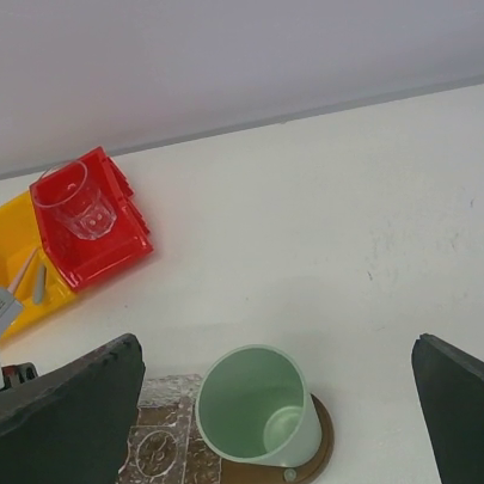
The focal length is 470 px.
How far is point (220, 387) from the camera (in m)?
0.375
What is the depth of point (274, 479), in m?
0.434
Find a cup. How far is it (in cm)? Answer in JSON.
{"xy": [255, 409], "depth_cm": 43.1}
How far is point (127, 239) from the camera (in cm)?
60.5
